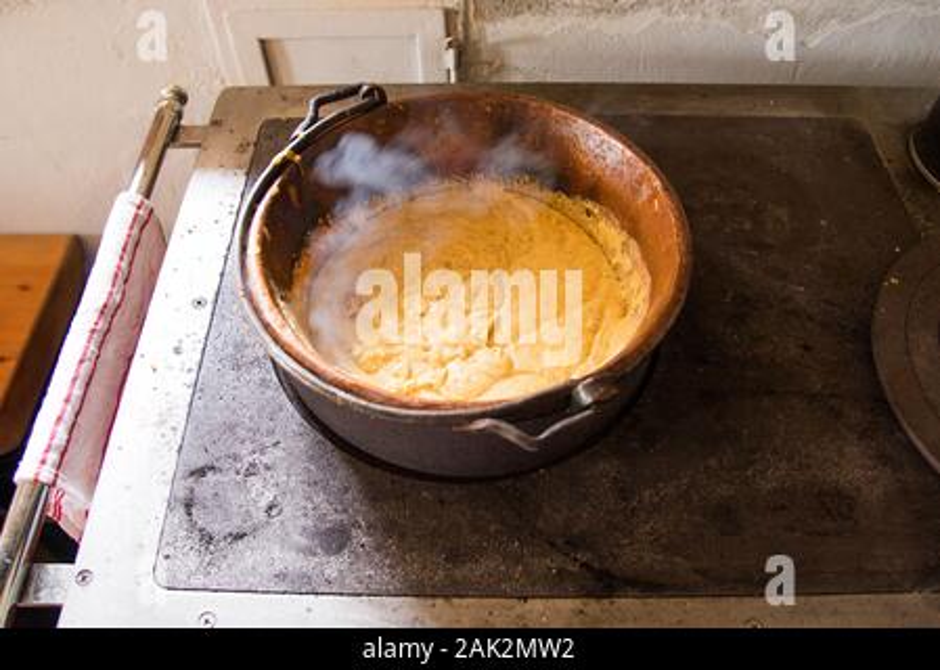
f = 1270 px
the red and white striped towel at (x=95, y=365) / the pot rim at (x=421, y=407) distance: 31 cm
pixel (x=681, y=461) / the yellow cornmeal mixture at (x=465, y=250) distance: 25 cm
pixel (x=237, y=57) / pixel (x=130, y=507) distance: 49 cm
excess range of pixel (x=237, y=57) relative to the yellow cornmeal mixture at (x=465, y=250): 18 cm
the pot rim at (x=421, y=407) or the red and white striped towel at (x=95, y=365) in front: the pot rim
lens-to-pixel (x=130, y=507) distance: 90 cm
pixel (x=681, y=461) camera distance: 92 cm
